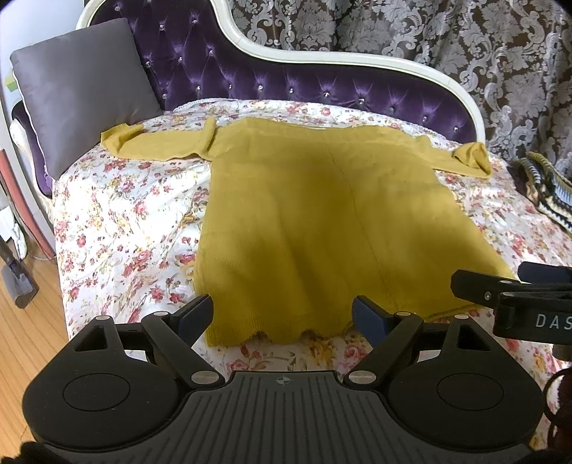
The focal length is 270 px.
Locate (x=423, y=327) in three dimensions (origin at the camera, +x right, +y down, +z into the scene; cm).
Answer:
(5.5, 3.4, 8.8)

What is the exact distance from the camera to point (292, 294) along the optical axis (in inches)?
8.79

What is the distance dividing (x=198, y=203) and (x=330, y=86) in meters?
0.531

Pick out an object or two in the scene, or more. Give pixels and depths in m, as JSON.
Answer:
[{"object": "purple headboard", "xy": [272, 71], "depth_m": 0.646}, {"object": "sweater", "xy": [315, 214], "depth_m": 0.309}, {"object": "bed", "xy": [118, 228], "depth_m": 0.382}]

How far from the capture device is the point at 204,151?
0.416 meters

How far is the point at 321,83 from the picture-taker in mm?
627

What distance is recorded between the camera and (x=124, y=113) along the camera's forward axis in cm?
50.8

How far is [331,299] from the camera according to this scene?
22.2 centimetres

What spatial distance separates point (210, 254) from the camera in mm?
257

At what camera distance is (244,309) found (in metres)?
0.214

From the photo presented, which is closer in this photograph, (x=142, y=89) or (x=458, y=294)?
(x=458, y=294)

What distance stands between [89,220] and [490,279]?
555 millimetres

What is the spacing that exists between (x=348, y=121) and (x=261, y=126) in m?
0.224

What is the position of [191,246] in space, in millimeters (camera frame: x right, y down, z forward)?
(-98, 8, 277)

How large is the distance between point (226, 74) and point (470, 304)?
786 millimetres

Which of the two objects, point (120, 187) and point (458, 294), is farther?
point (120, 187)

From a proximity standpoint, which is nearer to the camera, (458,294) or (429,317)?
(458,294)

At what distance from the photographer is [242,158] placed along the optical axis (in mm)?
394
